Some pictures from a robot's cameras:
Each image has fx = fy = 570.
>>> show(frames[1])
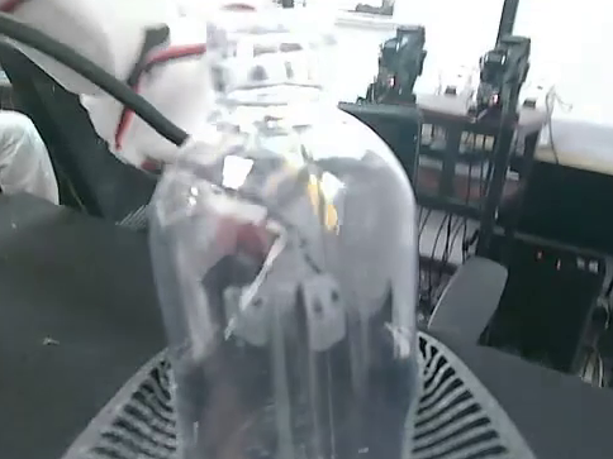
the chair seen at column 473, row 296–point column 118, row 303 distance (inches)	18.4
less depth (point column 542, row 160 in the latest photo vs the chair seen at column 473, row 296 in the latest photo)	chair seen at column 473, row 296 in the latest photo
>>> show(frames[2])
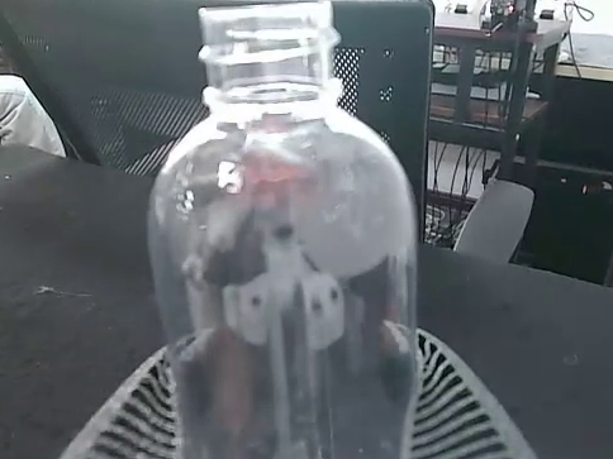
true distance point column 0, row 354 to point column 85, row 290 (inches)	3.2
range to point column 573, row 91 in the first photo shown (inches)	53.9
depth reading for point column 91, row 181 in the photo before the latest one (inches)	28.8
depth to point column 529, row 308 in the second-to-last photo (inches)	57.8
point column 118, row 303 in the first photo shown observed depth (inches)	21.5
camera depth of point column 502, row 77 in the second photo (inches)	43.9
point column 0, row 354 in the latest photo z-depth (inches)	15.4
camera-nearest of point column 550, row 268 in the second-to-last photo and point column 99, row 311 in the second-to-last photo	point column 99, row 311 in the second-to-last photo
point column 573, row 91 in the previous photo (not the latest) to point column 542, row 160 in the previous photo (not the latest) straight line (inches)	7.2
